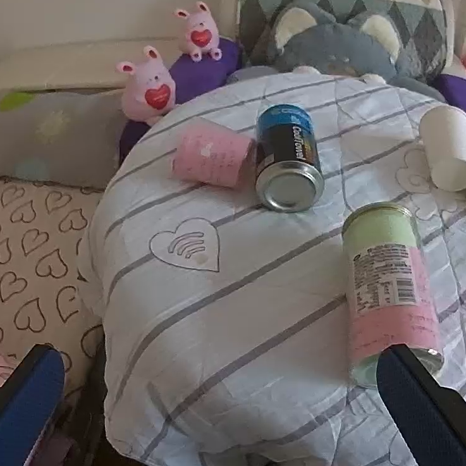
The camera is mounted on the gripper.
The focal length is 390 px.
Prompt: Would the white cup at pixel (446, 133) have to move rightward in the image to sit directly above or below the pink cup at pixel (214, 153)?
Response: no

Prompt: Printed on a clear overhead transparency and flipped over, which side of the pink cup at pixel (214, 153) would the white cup at pixel (446, 133) show up on, right or left?
Response: left

